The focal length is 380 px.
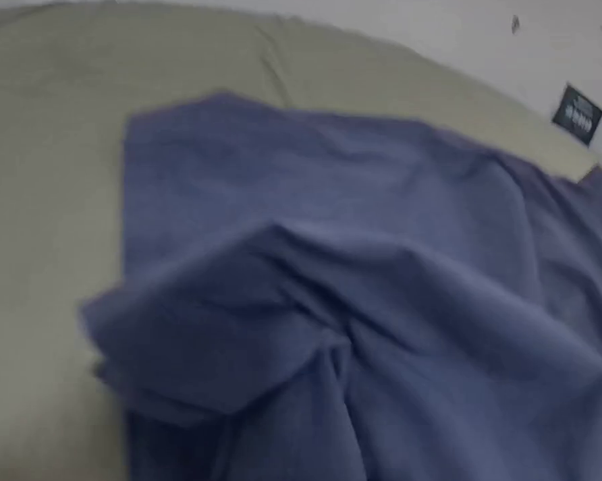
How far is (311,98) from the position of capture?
26.3cm

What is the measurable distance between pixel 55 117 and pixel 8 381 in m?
0.15

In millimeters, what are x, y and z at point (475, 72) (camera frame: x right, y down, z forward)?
(473, -451, 922)

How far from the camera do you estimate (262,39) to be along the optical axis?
0.36 meters

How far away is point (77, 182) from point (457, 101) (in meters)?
0.43

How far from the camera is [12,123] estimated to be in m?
0.16

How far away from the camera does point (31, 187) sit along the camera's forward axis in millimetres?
130

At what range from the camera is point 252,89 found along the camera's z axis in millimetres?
248

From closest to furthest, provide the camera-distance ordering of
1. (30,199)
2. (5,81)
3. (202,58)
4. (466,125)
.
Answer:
1. (30,199)
2. (5,81)
3. (202,58)
4. (466,125)

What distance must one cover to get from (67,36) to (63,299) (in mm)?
286

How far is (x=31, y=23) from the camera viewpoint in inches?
11.63

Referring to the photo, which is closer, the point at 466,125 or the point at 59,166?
the point at 59,166

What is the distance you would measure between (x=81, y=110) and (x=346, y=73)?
0.785 feet

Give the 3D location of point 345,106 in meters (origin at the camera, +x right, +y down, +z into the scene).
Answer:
(0.036, -0.095, 0.272)

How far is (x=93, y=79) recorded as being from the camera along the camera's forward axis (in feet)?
0.69

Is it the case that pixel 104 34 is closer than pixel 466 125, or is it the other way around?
pixel 104 34

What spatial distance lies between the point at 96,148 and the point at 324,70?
22.9cm

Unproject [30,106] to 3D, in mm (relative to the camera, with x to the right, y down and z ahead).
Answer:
(-141, -86, 174)

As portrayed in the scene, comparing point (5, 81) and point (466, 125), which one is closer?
point (5, 81)

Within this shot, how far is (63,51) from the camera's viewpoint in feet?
0.79

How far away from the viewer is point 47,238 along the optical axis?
0.12m

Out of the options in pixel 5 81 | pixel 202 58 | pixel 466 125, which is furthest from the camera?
pixel 466 125

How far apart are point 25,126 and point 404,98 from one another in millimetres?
304
